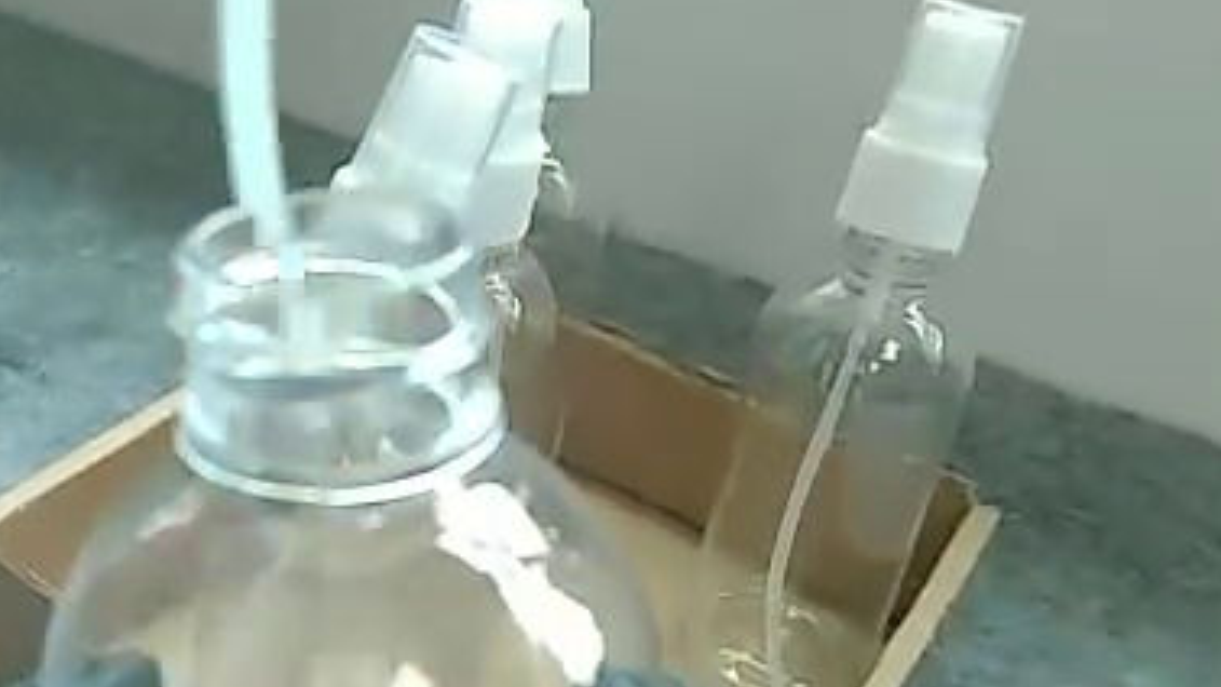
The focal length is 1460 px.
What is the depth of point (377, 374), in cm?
9.5
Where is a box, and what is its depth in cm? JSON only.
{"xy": [652, 419], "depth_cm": 35.4}
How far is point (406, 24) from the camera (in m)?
0.494
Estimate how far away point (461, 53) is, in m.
0.211
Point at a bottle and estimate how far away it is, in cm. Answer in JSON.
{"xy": [853, 377], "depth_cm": 27.2}
